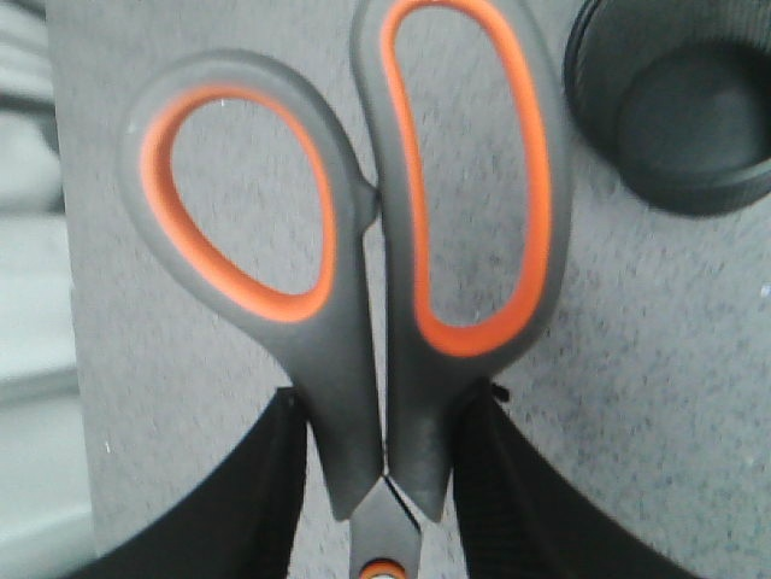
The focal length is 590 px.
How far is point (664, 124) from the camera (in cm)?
29.0
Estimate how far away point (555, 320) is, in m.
0.308
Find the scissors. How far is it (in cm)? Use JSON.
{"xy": [317, 331], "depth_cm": 10.4}
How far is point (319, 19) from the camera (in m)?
0.395
